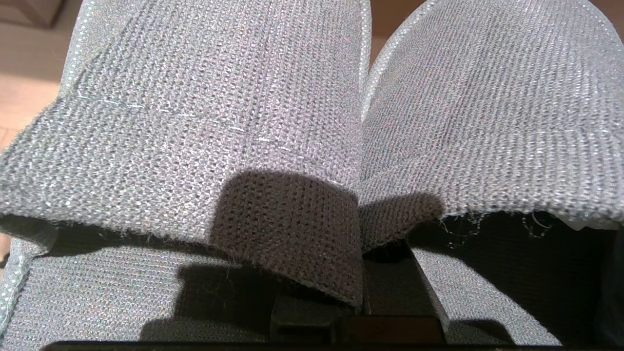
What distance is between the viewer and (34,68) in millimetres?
675

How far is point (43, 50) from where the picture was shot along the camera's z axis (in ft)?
2.253
